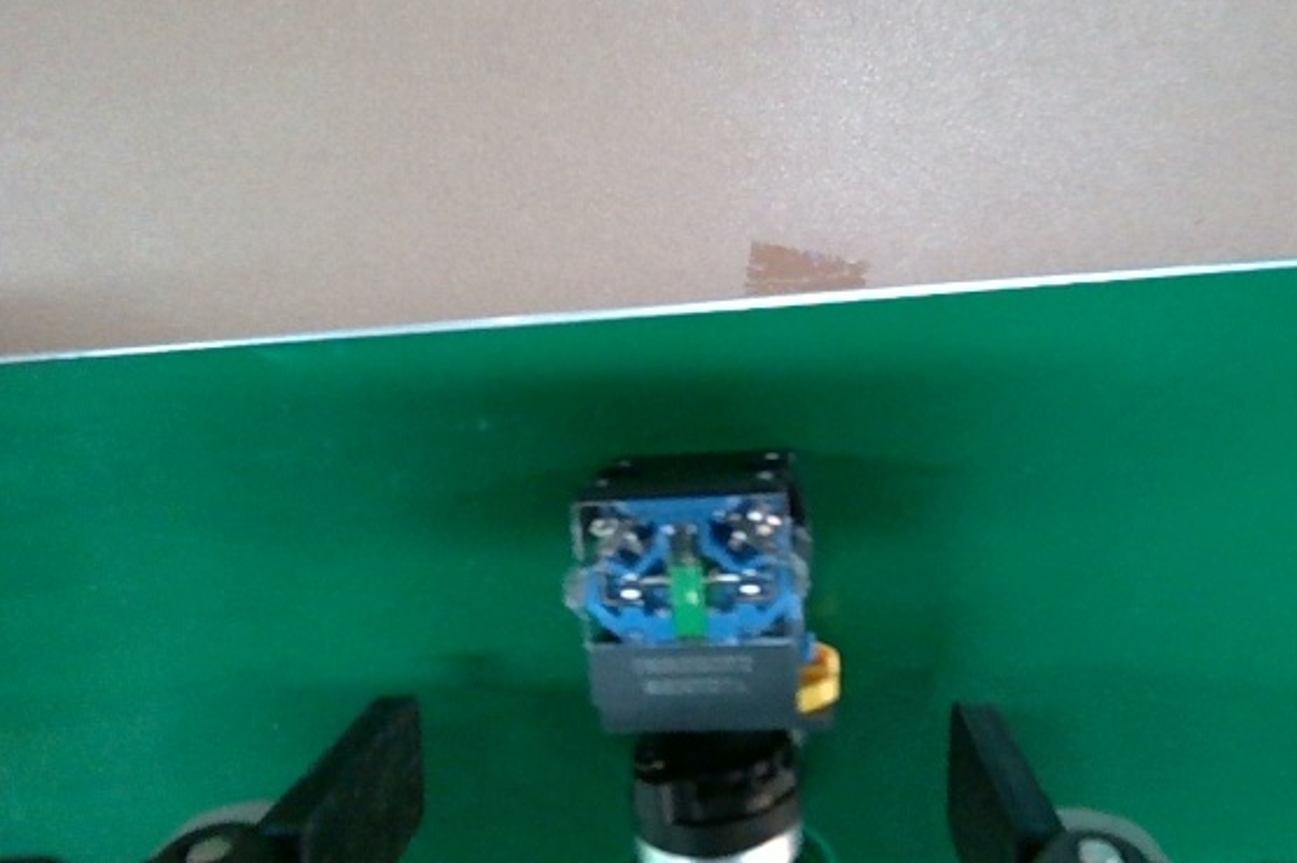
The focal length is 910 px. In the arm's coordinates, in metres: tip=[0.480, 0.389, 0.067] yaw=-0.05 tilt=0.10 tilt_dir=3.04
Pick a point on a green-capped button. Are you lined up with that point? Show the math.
Green-capped button: at (696, 649)
Where the gripper would land: (692, 726)
Offset right in the image ~ 0.004 m
Offset up in the image ~ 0.021 m
Image right, in the arm's axes = (cos(yaw), sin(yaw)) = (cos(-0.05), sin(-0.05)) = (0.999, -0.050)
Image up, in the arm's axes = (-sin(yaw), cos(yaw)) = (0.050, 0.999)
Move = offset right * image right + offset up * image up = 0.004 * (0.999, -0.050) + 0.021 * (0.050, 0.999) = (0.005, 0.021) m
Target = tip + move = (0.480, 0.389) + (0.005, 0.021) = (0.485, 0.410) m
Length of the move = sqrt(0.005**2 + 0.021**2) = 0.022 m
Lined up (within 0.02 m)? 0.022 >= 0.02, so no
